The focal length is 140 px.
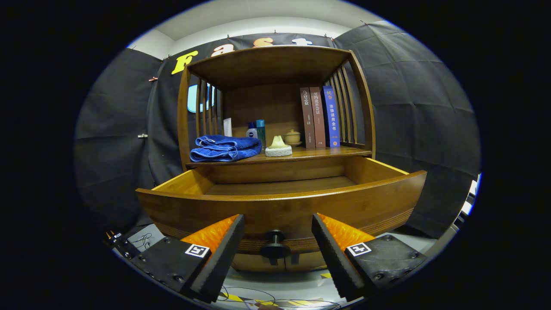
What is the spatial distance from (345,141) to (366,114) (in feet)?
0.600

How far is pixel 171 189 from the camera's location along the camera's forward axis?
0.779 ft

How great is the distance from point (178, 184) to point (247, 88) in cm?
59.6

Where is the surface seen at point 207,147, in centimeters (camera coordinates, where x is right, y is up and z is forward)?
(-20.3, 4.5, 36.6)

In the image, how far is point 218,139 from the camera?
43.6 cm

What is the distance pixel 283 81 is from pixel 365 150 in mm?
511

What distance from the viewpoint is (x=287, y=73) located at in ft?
1.580

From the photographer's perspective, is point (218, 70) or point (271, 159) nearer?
point (271, 159)

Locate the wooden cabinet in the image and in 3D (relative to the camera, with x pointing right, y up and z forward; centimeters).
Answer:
[275,129], at (-1.5, 17.0, 65.1)

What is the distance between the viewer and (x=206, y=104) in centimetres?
44.9

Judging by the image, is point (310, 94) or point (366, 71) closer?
point (310, 94)

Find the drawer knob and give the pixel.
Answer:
(274, 249)

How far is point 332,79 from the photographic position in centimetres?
48.7

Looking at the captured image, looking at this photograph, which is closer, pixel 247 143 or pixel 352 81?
pixel 247 143

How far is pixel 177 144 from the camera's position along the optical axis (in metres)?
0.956

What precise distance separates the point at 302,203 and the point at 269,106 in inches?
23.61

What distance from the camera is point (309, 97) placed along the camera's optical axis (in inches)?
18.30

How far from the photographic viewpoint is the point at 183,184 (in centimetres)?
28.9

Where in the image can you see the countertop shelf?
(301, 154)

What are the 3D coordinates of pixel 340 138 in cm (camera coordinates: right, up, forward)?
(24.6, 10.2, 51.6)
